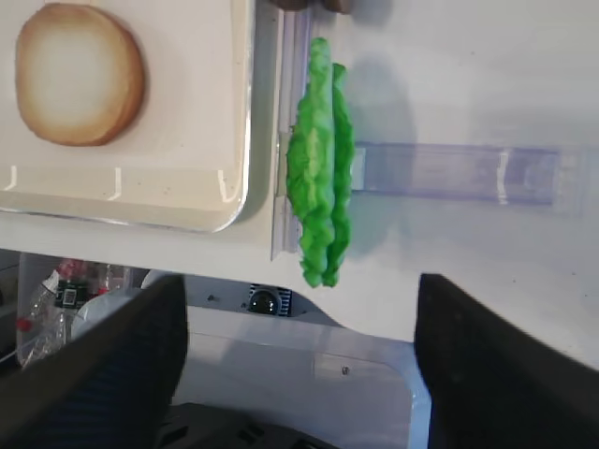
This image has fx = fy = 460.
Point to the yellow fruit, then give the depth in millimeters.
This image doesn't seem to have a yellow fruit in it.
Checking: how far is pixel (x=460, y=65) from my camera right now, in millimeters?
In camera coordinates, pixel (x=460, y=65) has a depth of 273mm.
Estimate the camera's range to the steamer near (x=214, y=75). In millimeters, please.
I don't see any steamer in this image.
